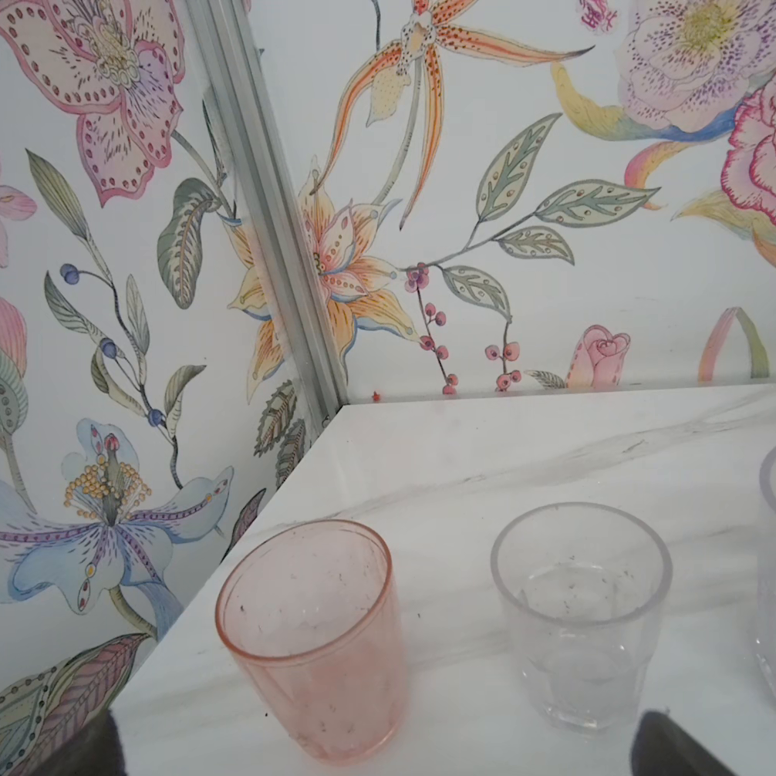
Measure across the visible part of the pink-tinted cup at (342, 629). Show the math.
Physical size: about 6.0 cm
Edges: (258, 690), (396, 592)
Size in the image = sqrt((396 - 258)^2 + (690 - 592)^2) = 169 px
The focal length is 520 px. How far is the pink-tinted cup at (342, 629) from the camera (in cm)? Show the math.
Depth = focal length * physical size / size in the image = 520 * 6.0 / 169 = 18.5 cm
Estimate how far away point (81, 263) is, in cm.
33.7
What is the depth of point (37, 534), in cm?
31.2
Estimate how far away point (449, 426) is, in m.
0.452
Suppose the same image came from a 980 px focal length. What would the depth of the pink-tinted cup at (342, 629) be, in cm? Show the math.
Depth = focal length * physical size / size in the image = 980 * 6.0 / 169 = 34.8 cm
